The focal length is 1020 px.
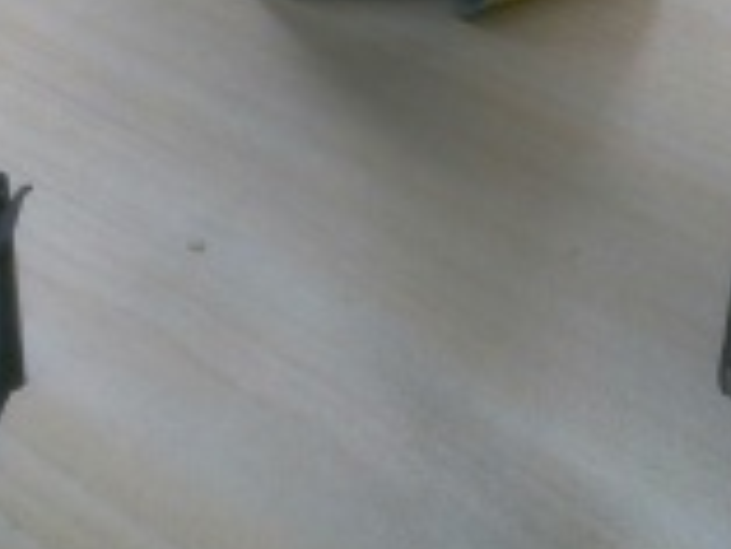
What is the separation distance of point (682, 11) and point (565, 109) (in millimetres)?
30

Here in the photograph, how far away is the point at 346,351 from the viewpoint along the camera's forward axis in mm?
144

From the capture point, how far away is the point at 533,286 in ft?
0.488

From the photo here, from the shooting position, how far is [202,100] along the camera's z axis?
16.1 cm

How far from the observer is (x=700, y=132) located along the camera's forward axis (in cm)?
16.1

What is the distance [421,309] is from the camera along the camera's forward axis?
0.147m

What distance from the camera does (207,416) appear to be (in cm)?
13.9

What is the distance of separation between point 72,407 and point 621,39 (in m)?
0.105

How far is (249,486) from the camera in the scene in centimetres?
13.5

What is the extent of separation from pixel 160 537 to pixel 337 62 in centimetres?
7.9

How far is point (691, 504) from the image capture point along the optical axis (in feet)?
0.448

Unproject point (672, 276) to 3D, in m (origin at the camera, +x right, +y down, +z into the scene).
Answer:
(0.044, 0.000, 0.151)

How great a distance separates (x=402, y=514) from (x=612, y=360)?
36mm

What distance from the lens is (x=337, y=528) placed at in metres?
0.133

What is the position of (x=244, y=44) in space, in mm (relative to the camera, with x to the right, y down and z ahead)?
(-21, -39, 166)

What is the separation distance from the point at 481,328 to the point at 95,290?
5.6 centimetres

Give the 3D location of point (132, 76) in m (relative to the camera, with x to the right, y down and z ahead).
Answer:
(-0.039, -0.033, 0.163)

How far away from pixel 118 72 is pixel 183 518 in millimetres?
74
